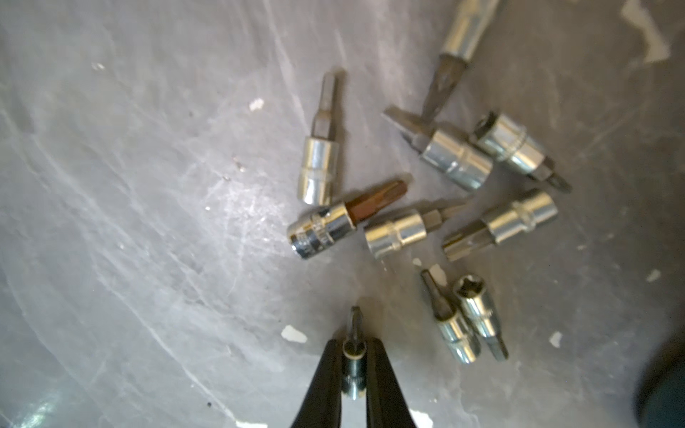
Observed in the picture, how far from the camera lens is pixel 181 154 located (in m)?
0.076

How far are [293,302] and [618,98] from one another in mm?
118

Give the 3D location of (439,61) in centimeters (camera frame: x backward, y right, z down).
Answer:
(-6.7, 2.5, -4.0)

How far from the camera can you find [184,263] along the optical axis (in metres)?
0.087

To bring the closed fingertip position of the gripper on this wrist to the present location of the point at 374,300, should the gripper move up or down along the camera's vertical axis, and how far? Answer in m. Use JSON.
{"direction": "up", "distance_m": 0.021}

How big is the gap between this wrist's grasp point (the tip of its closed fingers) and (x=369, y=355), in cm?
1.4

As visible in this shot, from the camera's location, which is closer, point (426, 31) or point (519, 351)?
point (426, 31)

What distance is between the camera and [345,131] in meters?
0.073

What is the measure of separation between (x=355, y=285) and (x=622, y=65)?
0.323 ft

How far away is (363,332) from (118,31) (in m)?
0.116

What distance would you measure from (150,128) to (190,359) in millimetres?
85

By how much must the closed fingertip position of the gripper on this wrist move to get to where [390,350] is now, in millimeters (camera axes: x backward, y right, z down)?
(-1, 15, 0)

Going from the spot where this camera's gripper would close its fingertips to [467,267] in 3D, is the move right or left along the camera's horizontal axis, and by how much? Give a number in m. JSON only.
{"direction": "right", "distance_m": 0.040}

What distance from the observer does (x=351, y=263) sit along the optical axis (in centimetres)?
8.5

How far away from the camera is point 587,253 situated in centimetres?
8.2

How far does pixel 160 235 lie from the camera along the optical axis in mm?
84

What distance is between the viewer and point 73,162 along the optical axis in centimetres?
7.8

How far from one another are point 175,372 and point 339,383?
0.244 feet

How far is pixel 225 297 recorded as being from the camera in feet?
0.298

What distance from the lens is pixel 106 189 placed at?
80mm

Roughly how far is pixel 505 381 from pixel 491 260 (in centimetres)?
5.4

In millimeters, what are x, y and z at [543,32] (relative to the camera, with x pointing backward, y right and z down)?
(-65, 52, -46)

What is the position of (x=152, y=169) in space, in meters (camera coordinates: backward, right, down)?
(-0.078, -0.064, -0.014)

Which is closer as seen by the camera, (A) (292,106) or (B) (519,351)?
(A) (292,106)

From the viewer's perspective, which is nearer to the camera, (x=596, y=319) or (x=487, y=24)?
(x=487, y=24)
